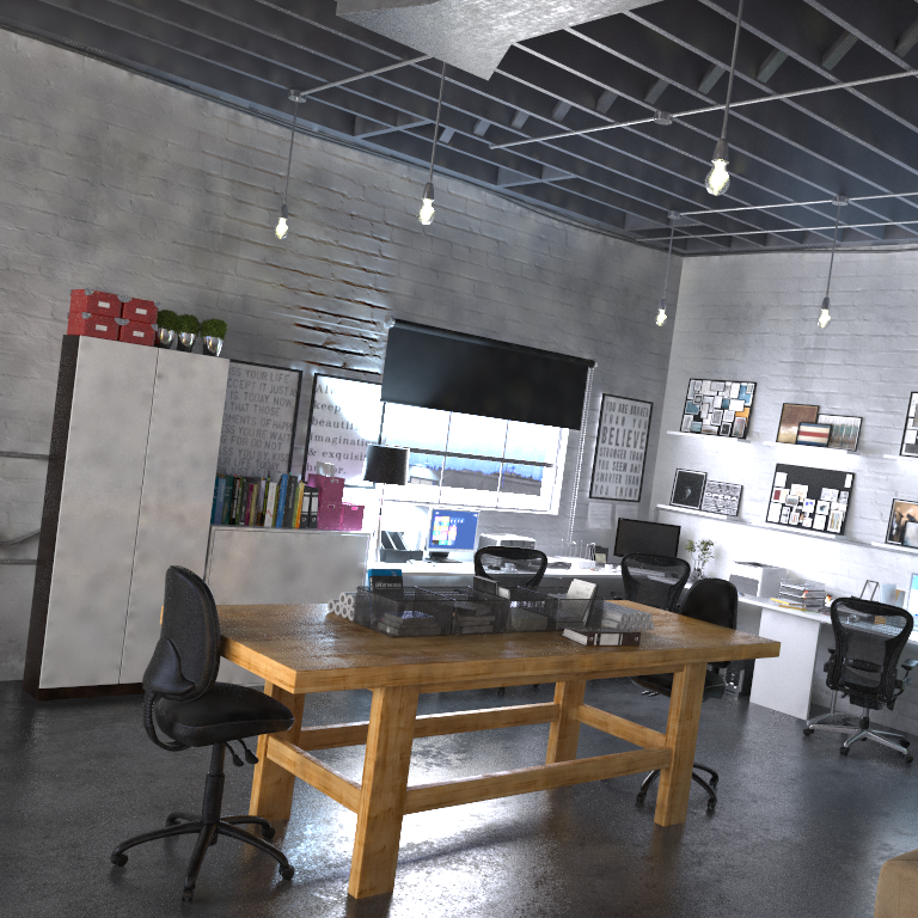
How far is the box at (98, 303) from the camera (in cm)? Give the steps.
Endpoints: (70, 301), (121, 305)
Physical span ≈ 29.1 cm
Span in pixels = √((121 - 70)² + (305 - 301)²) = 51 px
Focal length ≈ 1060 px
Depth = focal length × physical span / span in pixels = 1060 × 29.1 / 51 = 604.8 cm
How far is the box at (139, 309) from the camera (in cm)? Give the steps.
Endpoints: (121, 307), (157, 313)
Physical span ≈ 21.1 cm
Span in pixels = √((157 - 121)² + (313 - 307)²) = 36 px
Depth = focal length × physical span / span in pixels = 1060 × 21.1 / 36 = 621.3 cm
